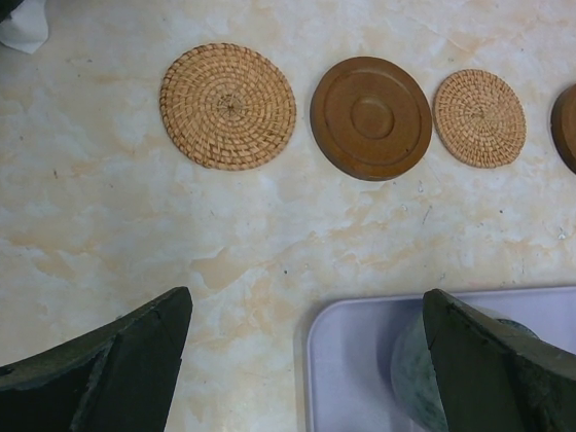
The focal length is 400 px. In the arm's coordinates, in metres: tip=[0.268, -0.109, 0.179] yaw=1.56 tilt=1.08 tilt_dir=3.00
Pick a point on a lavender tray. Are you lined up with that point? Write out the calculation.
Lavender tray: pixel (357, 422)
Going straight down, the gripper lands at: (259, 314)
Offset right in the image: about 0.078 m
Offset up in the image: about -0.082 m
Image right, in the arm's axes = (cos(yaw), sin(yaw)) = (cos(1.56), sin(1.56)) = (0.011, 1.000)
Image up, in the arm's axes = (-sin(yaw), cos(yaw)) = (-1.000, 0.011)
Move = offset right * image right + offset up * image up = 0.078 * (0.011, 1.000) + (-0.082) * (-1.000, 0.011) = (0.083, 0.077) m
New position = tip + move = (0.268, -0.109) + (0.083, 0.077) = (0.351, -0.032) m
Distance to move = sqrt(0.083^2 + 0.077^2) = 0.113 m
Lined up (within 0.02 m)? 0.113 >= 0.02, so no
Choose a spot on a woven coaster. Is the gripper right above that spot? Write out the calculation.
Woven coaster: pixel (227, 102)
Going straight down, the gripper lands at: (259, 314)
Offset right in the image: about -0.031 m
Offset up in the image: about 0.165 m
Image right, in the arm's axes = (cos(yaw), sin(yaw)) = (cos(1.56), sin(1.56)) = (0.011, 1.000)
Image up, in the arm's axes = (-sin(yaw), cos(yaw)) = (-1.000, 0.011)
Move = offset right * image right + offset up * image up = -0.031 * (0.011, 1.000) + 0.165 * (-1.000, 0.011) = (-0.165, -0.029) m
New position = tip + move = (0.268, -0.109) + (-0.165, -0.029) = (0.103, -0.138) m
Distance to move = sqrt((-0.165)^2 + (-0.029)^2) = 0.168 m
Lined up (within 0.02 m)? 0.168 >= 0.02, so no
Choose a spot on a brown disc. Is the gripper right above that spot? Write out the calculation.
Brown disc: pixel (371, 117)
Going straight down, the gripper lands at: (259, 314)
Offset right in the image: about 0.090 m
Offset up in the image: about 0.166 m
Image right, in the arm's axes = (cos(yaw), sin(yaw)) = (cos(1.56), sin(1.56)) = (0.011, 1.000)
Image up, in the arm's axes = (-sin(yaw), cos(yaw)) = (-1.000, 0.011)
Move = offset right * image right + offset up * image up = 0.090 * (0.011, 1.000) + 0.166 * (-1.000, 0.011) = (-0.165, 0.092) m
New position = tip + move = (0.268, -0.109) + (-0.165, 0.092) = (0.103, -0.017) m
Distance to move = sqrt((-0.165)^2 + 0.092^2) = 0.189 m
Lined up (within 0.02 m)? 0.189 >= 0.02, so no
